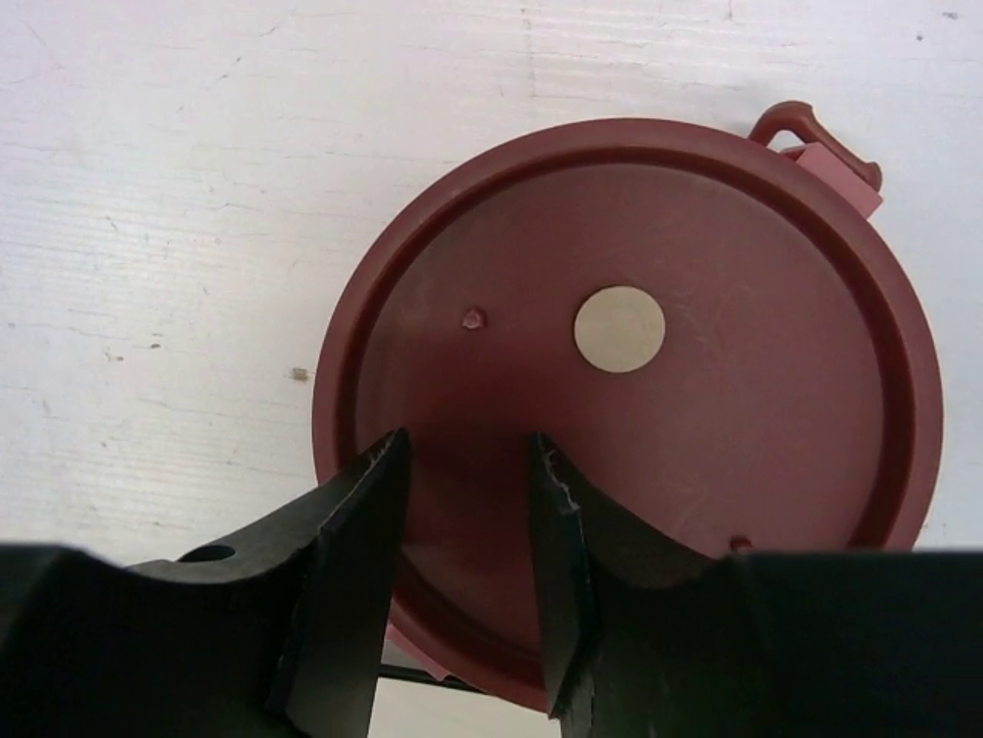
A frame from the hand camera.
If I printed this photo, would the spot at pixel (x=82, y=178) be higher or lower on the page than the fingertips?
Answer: higher
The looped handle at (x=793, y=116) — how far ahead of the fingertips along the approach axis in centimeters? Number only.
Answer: 7.5
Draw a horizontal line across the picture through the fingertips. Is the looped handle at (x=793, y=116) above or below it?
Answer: above
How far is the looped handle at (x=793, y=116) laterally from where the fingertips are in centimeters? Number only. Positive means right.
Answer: +8.7
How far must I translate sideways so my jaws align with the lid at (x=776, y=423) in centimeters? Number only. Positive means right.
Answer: +7.5
